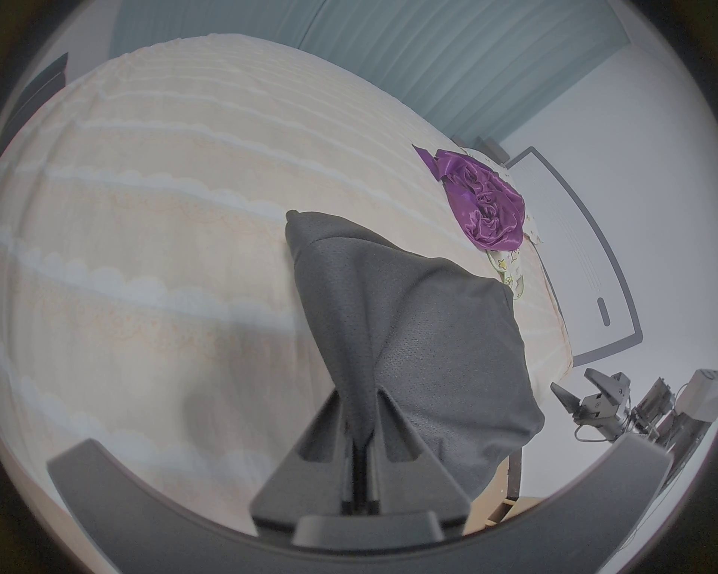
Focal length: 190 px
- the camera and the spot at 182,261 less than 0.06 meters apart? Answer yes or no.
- no
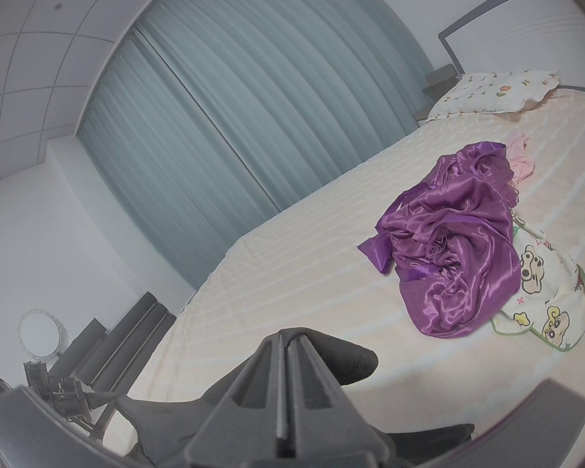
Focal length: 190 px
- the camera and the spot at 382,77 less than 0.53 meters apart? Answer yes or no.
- no
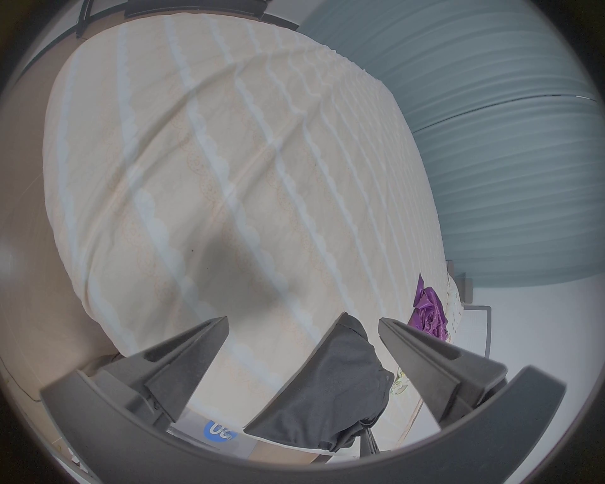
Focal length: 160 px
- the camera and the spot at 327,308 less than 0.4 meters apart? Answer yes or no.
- yes
